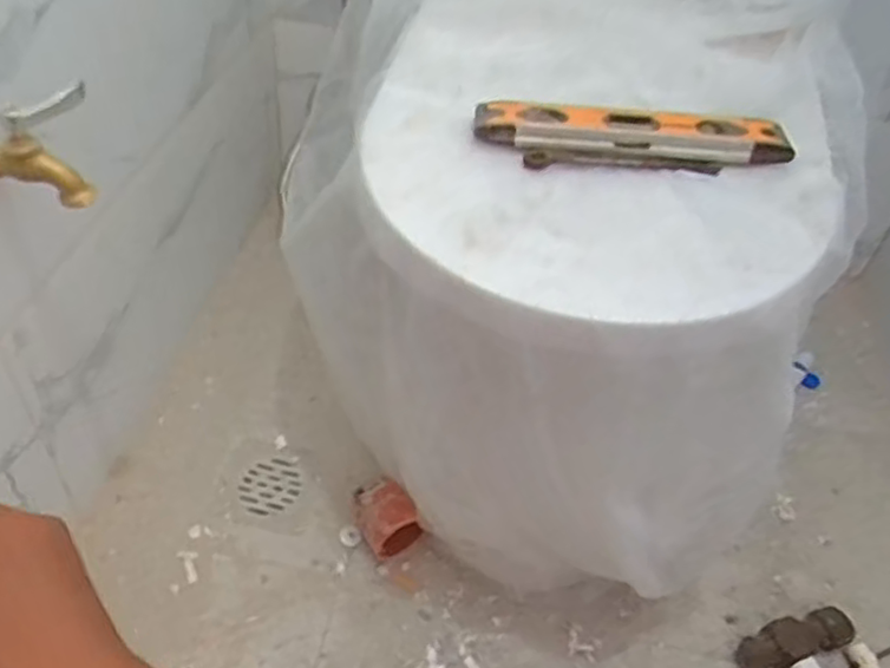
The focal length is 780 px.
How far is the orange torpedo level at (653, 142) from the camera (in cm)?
55.0
